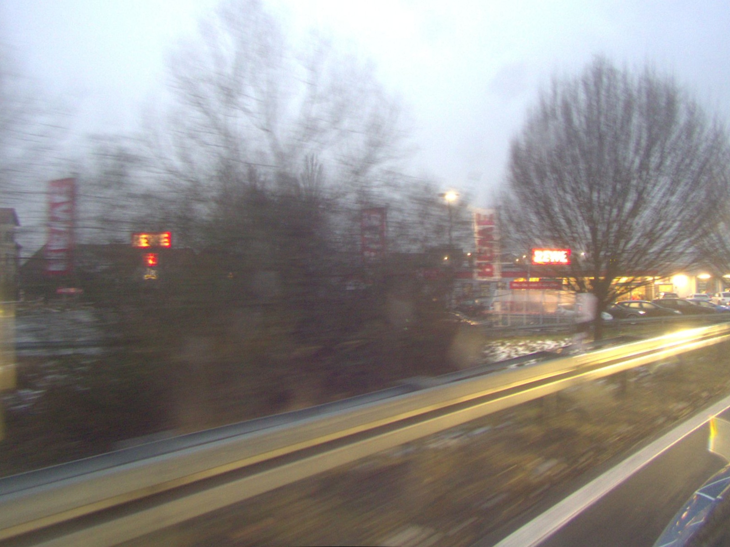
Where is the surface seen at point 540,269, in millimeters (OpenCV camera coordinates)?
(4877, -110, 12811)

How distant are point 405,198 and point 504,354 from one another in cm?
1612

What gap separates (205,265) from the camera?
3.98 m

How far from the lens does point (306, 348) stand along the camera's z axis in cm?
1343

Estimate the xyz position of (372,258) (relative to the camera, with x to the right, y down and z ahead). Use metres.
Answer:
(0.09, -0.18, 5.64)

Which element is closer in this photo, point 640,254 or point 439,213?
point 439,213

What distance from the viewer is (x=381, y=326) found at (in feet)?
19.4

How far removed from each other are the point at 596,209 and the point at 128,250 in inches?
490

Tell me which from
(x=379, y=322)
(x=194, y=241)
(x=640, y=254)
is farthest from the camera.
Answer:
(x=640, y=254)

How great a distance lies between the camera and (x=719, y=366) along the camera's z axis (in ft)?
24.9

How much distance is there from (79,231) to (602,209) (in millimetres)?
12097

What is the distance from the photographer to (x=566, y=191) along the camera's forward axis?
12.6 metres

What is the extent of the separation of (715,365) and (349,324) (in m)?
6.21

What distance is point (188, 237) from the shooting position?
4.00 metres

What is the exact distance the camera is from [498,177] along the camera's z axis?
1385 centimetres

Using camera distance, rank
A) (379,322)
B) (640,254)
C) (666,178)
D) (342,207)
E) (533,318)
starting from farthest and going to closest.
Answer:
(533,318), (640,254), (666,178), (342,207), (379,322)

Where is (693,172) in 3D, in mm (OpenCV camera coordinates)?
(7265, -2163, 10343)

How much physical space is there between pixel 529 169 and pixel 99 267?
1038cm

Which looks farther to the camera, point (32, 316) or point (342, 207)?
point (32, 316)

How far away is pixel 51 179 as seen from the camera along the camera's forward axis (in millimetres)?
6151

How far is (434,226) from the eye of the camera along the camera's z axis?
634 centimetres

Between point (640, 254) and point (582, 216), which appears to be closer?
point (582, 216)

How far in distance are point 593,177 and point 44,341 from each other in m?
11.1
